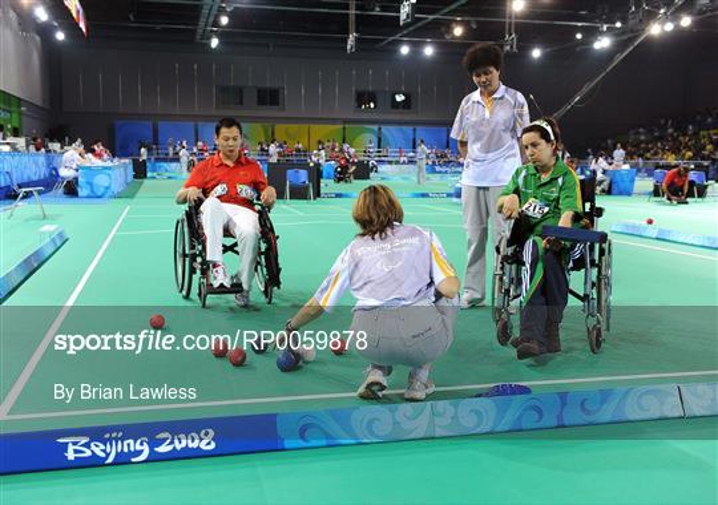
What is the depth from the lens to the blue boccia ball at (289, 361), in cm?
320.9
